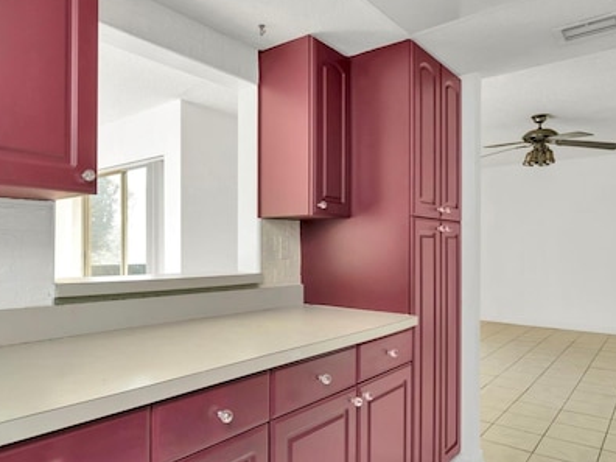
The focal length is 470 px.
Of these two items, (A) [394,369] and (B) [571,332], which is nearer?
(A) [394,369]

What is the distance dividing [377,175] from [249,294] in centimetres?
85

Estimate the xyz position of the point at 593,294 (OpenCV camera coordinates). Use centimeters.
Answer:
(383, 88, 644)

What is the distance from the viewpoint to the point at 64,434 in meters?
0.86

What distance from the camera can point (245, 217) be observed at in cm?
239

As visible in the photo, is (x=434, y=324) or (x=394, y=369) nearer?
(x=394, y=369)

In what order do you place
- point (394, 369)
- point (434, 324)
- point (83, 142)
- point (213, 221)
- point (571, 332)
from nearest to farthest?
1. point (83, 142)
2. point (394, 369)
3. point (434, 324)
4. point (213, 221)
5. point (571, 332)

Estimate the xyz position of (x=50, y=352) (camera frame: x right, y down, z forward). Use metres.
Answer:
(-0.73, 0.35, 1.29)

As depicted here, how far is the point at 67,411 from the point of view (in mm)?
859

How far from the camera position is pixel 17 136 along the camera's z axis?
44.3 inches

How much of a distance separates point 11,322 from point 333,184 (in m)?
1.46

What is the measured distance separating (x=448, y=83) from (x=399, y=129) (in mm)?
544

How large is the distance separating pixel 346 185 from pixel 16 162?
61.0 inches

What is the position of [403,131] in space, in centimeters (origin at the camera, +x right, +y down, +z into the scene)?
(44, -46, 224)

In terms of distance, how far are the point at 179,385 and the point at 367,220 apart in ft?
4.80

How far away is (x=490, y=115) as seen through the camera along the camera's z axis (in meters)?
4.37

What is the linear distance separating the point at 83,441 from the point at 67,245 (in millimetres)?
3964

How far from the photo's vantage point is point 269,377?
4.38ft

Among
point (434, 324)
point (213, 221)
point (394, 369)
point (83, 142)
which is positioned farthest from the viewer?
point (213, 221)

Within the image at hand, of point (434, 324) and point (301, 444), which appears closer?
point (301, 444)

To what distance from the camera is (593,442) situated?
2931 millimetres

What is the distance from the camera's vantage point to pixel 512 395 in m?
3.80

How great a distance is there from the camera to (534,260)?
22.8 feet
